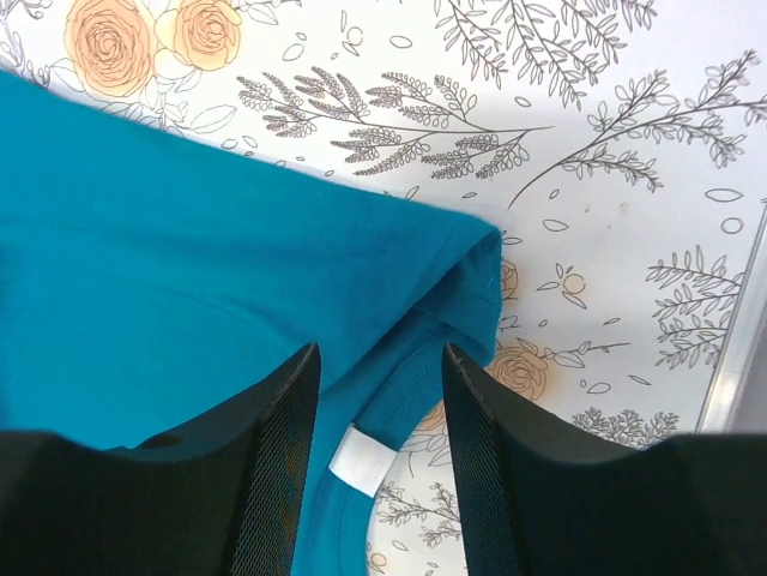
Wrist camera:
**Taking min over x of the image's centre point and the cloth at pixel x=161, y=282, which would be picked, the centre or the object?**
the object

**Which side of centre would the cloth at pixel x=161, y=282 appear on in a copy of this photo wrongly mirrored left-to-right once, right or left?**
right

